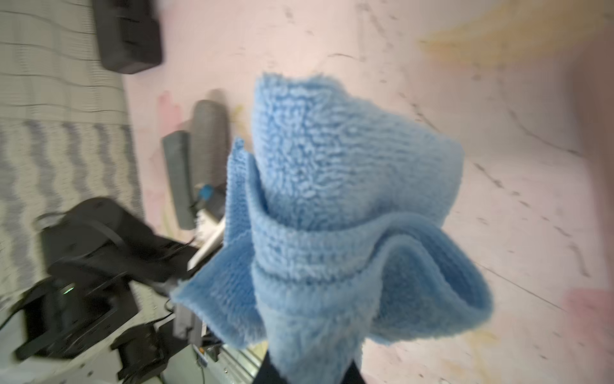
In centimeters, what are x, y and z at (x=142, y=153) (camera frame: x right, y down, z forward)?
(-42.0, -8.8, 56.1)

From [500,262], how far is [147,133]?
2.155ft

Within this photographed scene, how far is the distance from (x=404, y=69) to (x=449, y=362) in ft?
0.736

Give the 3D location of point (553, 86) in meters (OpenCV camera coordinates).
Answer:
(0.142, -0.054, 0.122)

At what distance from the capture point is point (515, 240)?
0.463 feet

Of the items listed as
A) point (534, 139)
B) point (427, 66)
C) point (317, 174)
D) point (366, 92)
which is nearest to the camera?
point (317, 174)

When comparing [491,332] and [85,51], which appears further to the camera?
[85,51]

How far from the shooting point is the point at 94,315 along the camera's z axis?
221mm

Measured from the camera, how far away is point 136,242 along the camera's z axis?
0.224m

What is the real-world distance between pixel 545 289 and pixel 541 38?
0.141 m

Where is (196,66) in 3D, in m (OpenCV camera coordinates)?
(-0.172, -0.184, 0.344)

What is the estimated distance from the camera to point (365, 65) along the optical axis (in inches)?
7.22

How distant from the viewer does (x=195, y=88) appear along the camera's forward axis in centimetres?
35.6

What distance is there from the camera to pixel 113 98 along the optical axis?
0.596m

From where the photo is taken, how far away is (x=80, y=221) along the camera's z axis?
0.202 m

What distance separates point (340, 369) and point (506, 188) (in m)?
0.152

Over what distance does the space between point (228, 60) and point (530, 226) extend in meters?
0.346

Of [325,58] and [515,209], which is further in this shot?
[325,58]

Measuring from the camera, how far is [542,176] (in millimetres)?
130

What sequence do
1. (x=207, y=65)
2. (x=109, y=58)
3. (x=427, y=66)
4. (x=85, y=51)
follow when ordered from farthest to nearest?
(x=85, y=51) → (x=109, y=58) → (x=207, y=65) → (x=427, y=66)

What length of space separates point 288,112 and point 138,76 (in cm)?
63.7

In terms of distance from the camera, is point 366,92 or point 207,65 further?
point 207,65

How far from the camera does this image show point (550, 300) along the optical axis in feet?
0.445
